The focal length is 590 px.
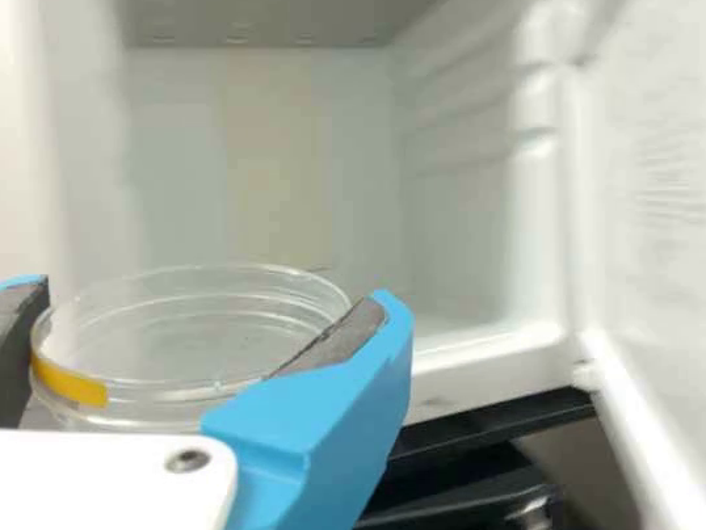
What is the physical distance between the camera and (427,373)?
35.4cm

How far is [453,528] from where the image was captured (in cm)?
33.4

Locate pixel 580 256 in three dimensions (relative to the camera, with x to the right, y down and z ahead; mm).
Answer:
(141, -5, 363)

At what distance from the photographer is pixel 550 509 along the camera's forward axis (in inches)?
13.30

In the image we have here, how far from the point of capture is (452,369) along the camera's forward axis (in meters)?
0.357

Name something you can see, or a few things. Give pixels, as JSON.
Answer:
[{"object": "petri dish", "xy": [197, 333]}]

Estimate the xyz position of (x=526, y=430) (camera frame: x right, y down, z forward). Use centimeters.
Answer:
(10.6, 10.2, 36.2)

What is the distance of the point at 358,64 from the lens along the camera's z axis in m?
0.569

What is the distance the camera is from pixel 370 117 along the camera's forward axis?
0.580 metres

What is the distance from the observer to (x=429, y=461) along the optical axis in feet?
1.155

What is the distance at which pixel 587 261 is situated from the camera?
359 mm

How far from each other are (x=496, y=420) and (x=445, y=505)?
61 mm

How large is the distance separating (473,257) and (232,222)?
0.236 meters

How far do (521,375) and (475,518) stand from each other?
89 millimetres

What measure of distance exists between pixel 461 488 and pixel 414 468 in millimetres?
29
